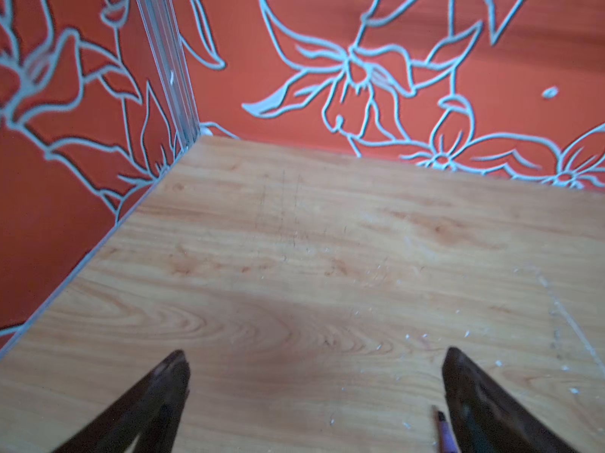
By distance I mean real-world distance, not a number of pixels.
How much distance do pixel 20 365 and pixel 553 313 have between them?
20.72 inches

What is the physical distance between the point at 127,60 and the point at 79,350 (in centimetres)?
35.8

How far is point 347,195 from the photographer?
40.2 centimetres

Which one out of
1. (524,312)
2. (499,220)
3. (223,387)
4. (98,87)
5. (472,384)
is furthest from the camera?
(499,220)

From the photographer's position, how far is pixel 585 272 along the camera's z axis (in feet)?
1.040

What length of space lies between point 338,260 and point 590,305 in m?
0.294

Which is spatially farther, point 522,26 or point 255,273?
point 522,26

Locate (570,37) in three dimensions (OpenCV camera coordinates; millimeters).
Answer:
(381, -252, 338)

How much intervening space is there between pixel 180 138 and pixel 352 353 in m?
0.481

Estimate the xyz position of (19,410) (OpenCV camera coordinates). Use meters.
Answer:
(-0.219, 0.133, 0.212)

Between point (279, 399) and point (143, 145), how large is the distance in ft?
1.352

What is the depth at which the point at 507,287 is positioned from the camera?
0.300 meters

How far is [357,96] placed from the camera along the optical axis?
439mm

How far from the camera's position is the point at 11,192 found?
263 millimetres

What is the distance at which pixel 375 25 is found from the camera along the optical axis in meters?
0.370

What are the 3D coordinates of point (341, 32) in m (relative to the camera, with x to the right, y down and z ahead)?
(0.061, -0.281, 0.383)

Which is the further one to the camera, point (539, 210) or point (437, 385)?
point (539, 210)

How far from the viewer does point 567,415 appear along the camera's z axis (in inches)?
8.49

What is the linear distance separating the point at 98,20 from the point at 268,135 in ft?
0.906

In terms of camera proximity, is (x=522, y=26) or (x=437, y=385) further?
(x=522, y=26)

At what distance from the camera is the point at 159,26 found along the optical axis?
40.0 centimetres

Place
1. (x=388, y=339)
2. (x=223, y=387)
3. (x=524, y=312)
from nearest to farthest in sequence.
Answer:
(x=223, y=387) < (x=388, y=339) < (x=524, y=312)

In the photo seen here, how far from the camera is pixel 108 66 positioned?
343 mm
